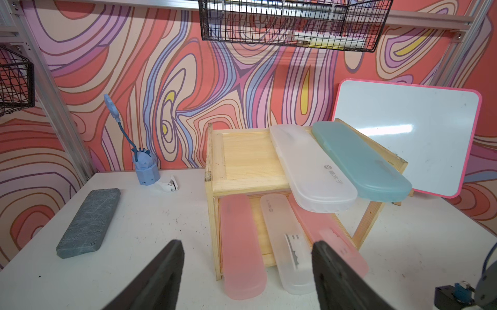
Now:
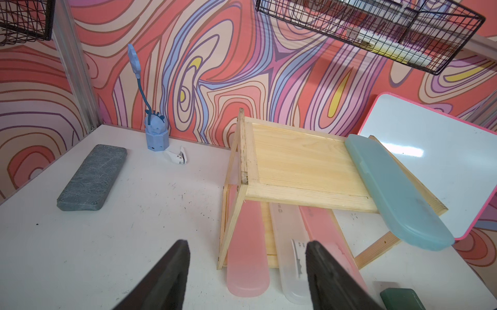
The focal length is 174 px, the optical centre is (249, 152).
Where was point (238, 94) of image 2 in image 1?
[215, 115]
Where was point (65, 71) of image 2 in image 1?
[55, 133]
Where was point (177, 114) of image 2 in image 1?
[163, 146]
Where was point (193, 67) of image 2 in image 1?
[169, 101]
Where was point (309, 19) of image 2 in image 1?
[259, 36]
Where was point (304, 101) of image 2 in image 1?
[276, 106]
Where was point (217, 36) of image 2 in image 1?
[183, 70]
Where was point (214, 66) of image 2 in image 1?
[187, 95]
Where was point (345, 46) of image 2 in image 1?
[298, 49]
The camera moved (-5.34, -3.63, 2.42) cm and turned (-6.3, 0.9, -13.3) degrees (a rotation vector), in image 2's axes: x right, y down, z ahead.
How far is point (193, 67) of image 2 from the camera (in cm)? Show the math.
In image 1: (169, 101)
Lens distortion: small, but non-square pixels can throw off triangulation
Estimated depth ≈ 50.1 cm
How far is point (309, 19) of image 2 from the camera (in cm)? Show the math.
In image 1: (259, 36)
Lens distortion: small, but non-square pixels can throw off triangulation
Estimated depth ≈ 43.9 cm
